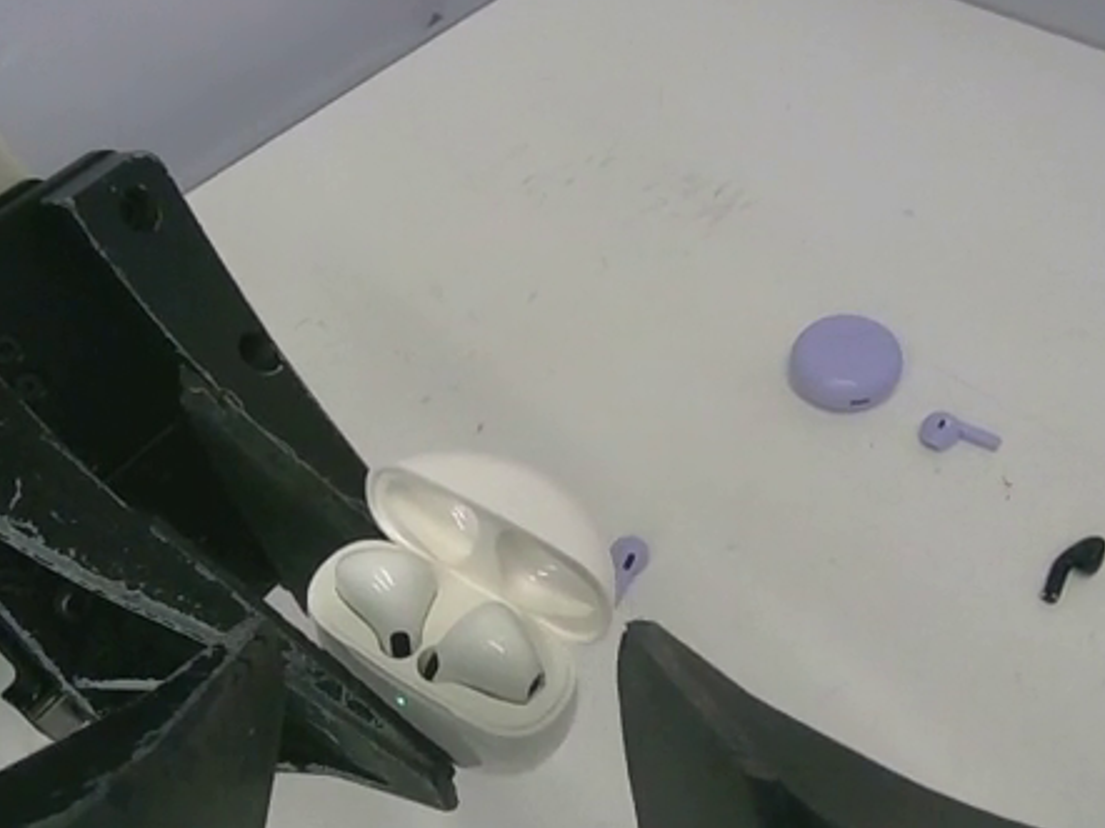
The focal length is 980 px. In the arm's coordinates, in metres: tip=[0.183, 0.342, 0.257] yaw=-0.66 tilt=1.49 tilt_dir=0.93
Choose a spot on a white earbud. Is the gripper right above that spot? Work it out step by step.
White earbud: pixel (388, 584)
Going straight down, the gripper lands at: (454, 648)
Error right in the image ≈ -0.010 m
Error up in the image ≈ 0.011 m
Image right, in the arm's axes = (cos(yaw), sin(yaw)) = (cos(-0.66), sin(-0.66)) = (0.790, -0.613)
Image up, in the arm's axes = (-sin(yaw), cos(yaw)) = (0.613, 0.790)
Move = error right × image right + error up × image up = -0.010 × (0.790, -0.613) + 0.011 × (0.613, 0.790) = (-0.001, 0.015) m
Goal = tip + move = (0.183, 0.342) + (-0.001, 0.015) = (0.182, 0.357) m
Distance to move = √((-0.001)² + 0.015²) = 0.015 m
Lined up (within 0.02 m)? 0.015 < 0.02, so yes
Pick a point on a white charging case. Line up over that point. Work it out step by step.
White charging case: pixel (498, 531)
Going straight down, the gripper lands at: (454, 648)
Error right in the image ≈ 0.008 m
Error up in the image ≈ 0.015 m
Image right, in the arm's axes = (cos(yaw), sin(yaw)) = (cos(-0.66), sin(-0.66)) = (0.790, -0.613)
Image up, in the arm's axes = (-sin(yaw), cos(yaw)) = (0.613, 0.790)
Move = error right × image right + error up × image up = 0.008 × (0.790, -0.613) + 0.015 × (0.613, 0.790) = (0.016, 0.007) m
Goal = tip + move = (0.183, 0.342) + (0.016, 0.007) = (0.199, 0.349) m
Distance to move = √(0.016² + 0.007²) = 0.017 m
Lined up before the move (within 0.02 m)? 0.017 < 0.02, so yes
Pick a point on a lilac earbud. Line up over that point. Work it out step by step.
Lilac earbud: pixel (943, 431)
Going straight down, the gripper lands at: (454, 648)
Error right in the image ≈ 0.174 m
Error up in the image ≈ 0.206 m
Image right, in the arm's axes = (cos(yaw), sin(yaw)) = (cos(-0.66), sin(-0.66)) = (0.790, -0.613)
Image up, in the arm's axes = (-sin(yaw), cos(yaw)) = (0.613, 0.790)
Move = error right × image right + error up × image up = 0.174 × (0.790, -0.613) + 0.206 × (0.613, 0.790) = (0.264, 0.056) m
Goal = tip + move = (0.183, 0.342) + (0.264, 0.056) = (0.447, 0.398) m
Distance to move = √(0.264² + 0.056²) = 0.270 m
Lined up before the move (within 0.02 m)? 0.270 ≥ 0.02, so no
